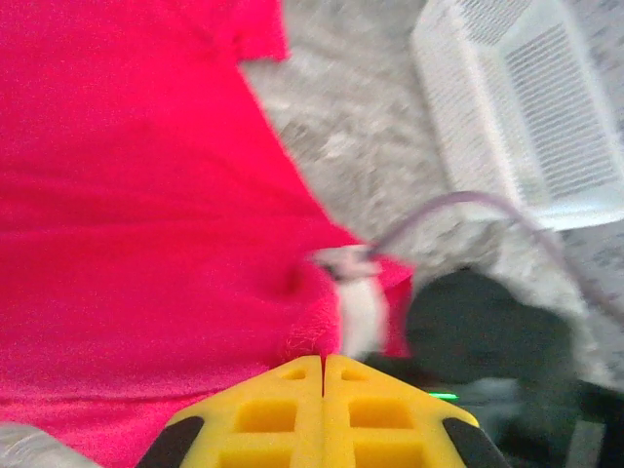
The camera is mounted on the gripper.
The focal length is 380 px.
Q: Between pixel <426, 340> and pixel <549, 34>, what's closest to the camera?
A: Pixel <426, 340>.
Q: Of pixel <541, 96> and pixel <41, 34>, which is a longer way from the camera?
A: Pixel <541, 96>, it's more distant.
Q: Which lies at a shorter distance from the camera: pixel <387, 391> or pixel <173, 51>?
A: Pixel <387, 391>, it seems.
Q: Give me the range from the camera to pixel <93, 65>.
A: It's about 32.2 cm away.
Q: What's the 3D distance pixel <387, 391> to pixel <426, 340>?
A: Around 9.3 cm, point to point.
